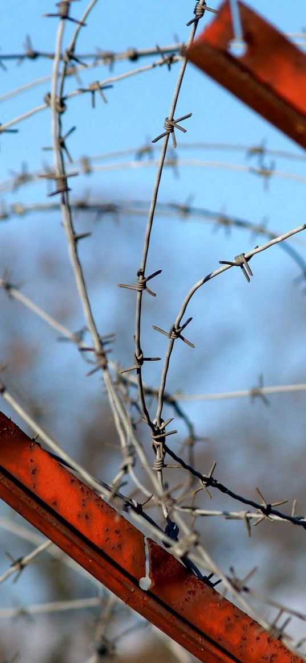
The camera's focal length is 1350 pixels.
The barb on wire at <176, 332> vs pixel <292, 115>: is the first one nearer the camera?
no

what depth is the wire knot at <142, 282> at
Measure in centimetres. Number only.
85.6

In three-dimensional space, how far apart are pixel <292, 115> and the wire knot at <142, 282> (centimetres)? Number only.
20.5

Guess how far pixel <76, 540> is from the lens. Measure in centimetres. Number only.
87.3

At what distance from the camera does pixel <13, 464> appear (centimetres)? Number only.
87.7

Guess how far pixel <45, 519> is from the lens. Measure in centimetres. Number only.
87.3

